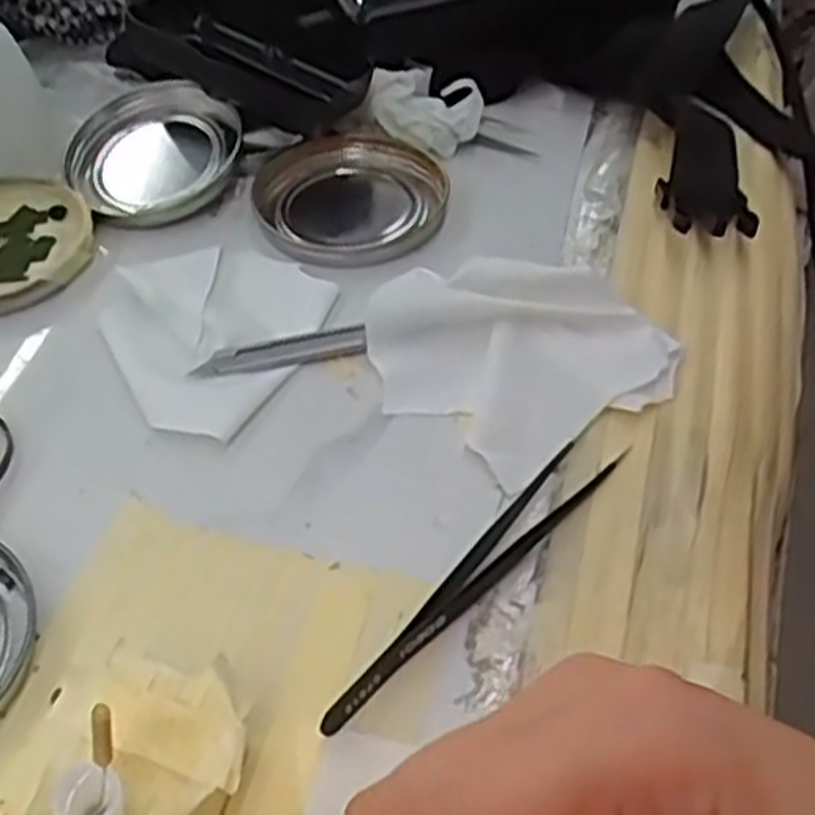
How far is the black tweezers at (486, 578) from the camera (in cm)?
28.3
